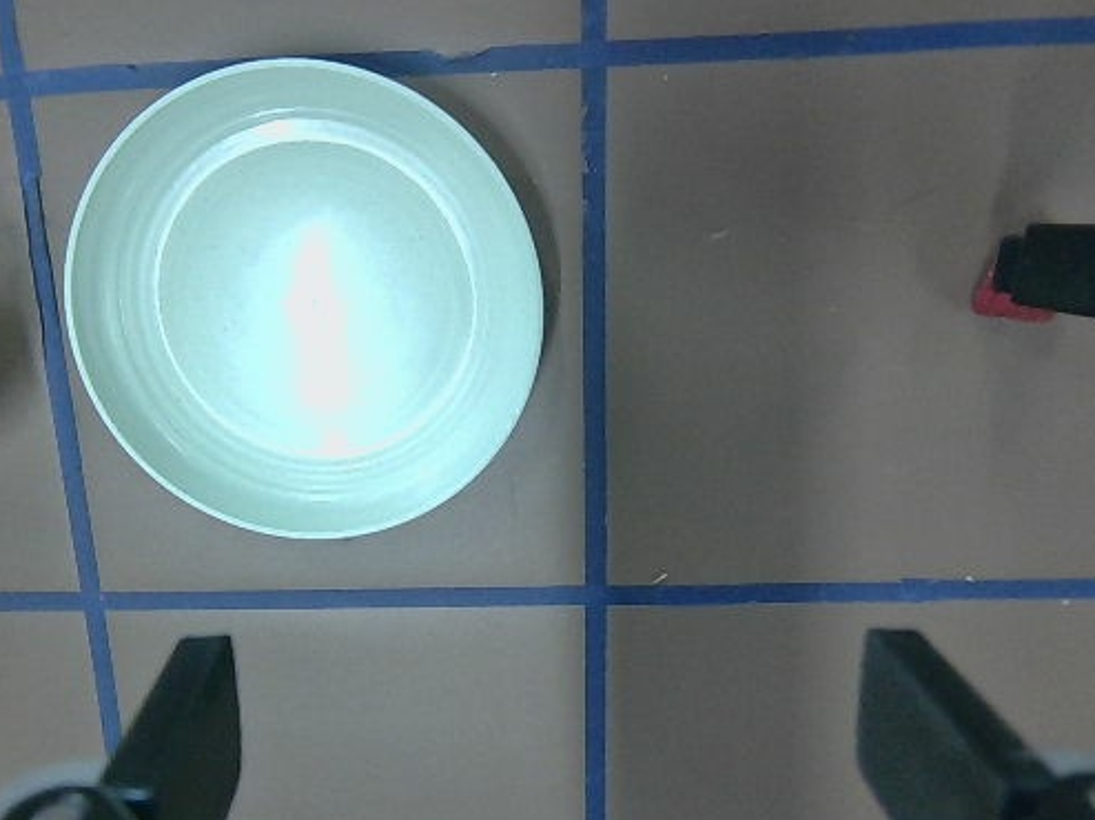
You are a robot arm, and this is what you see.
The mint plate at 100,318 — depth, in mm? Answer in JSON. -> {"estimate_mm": 435}
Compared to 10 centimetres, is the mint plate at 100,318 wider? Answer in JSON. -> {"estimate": true}
